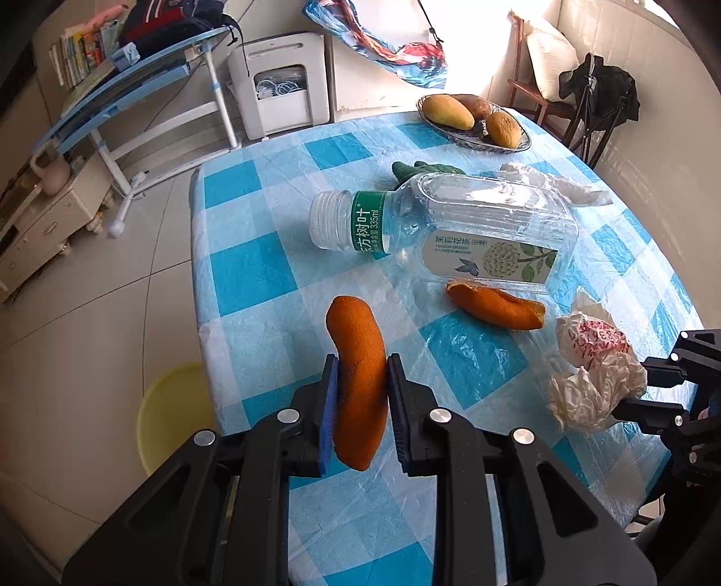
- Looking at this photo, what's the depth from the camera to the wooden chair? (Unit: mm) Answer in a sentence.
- In this image, the depth of the wooden chair is roughly 852 mm.
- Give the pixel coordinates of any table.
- (253, 280)
